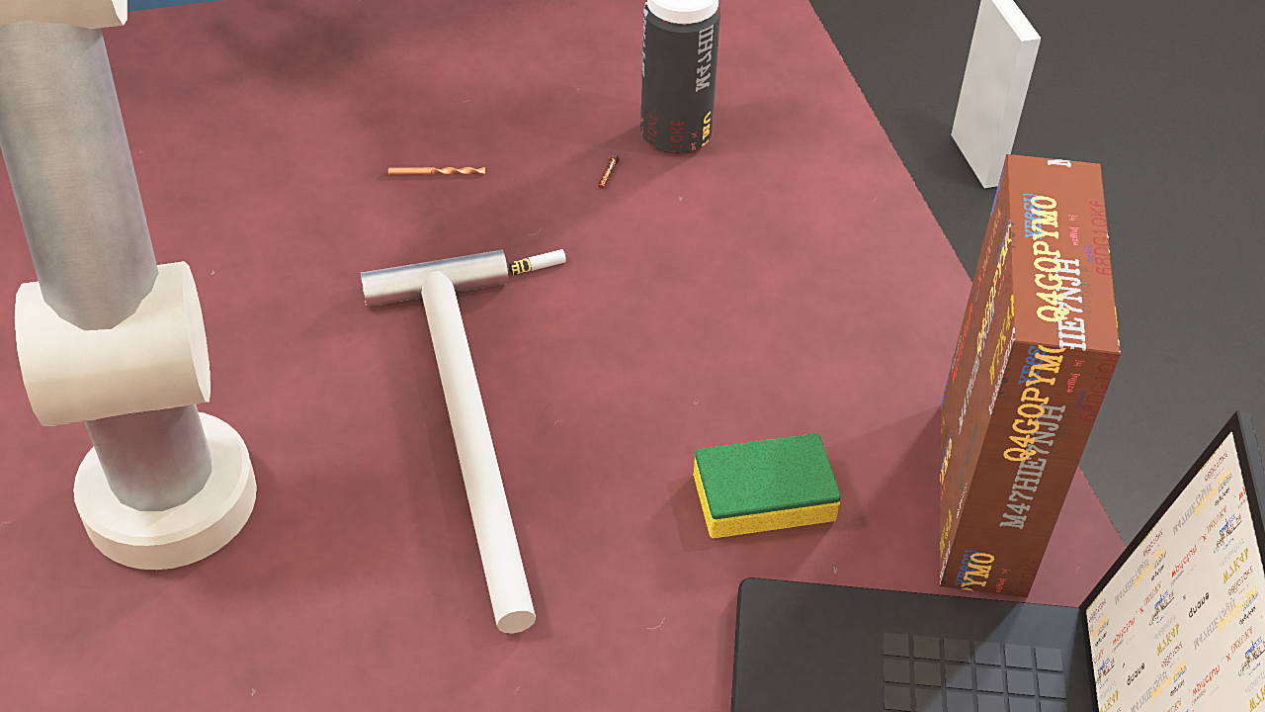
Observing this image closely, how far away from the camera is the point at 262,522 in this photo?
1.005 metres

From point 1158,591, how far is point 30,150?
673mm

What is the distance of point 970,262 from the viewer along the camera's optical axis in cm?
255.0

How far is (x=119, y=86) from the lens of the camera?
4.340ft

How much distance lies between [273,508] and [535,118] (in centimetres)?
45.5

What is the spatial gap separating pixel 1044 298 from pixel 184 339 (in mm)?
490

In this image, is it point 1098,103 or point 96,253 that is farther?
point 1098,103

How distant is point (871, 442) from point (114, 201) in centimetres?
53.5

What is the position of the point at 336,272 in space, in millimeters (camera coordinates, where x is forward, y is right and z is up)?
(1169, -232, 66)

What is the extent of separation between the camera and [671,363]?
1.110 metres

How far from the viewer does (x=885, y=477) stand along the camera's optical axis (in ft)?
3.414

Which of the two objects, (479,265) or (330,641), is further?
(479,265)

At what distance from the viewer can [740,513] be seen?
98.5 centimetres

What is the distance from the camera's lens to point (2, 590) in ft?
3.164

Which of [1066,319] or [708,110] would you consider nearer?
[1066,319]

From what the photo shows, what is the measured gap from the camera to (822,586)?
3.161 feet

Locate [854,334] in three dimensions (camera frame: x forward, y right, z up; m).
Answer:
(1.133, 0.169, 0.016)
